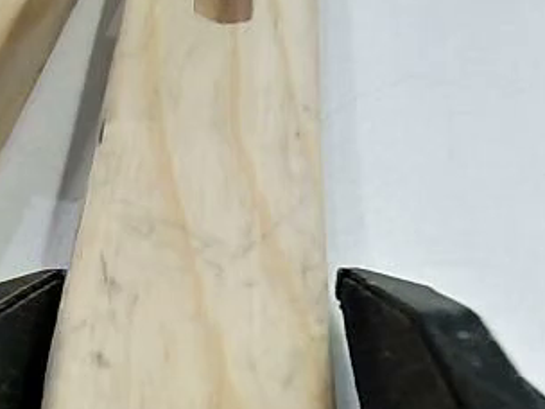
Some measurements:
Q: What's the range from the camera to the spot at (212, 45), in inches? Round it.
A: 4 inches or so.
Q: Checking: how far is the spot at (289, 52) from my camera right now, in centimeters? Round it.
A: Looks like 12 centimeters.
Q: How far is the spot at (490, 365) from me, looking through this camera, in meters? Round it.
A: Roughly 0.06 meters.
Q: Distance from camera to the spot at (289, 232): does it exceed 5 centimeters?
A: yes
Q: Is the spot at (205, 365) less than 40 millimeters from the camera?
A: no
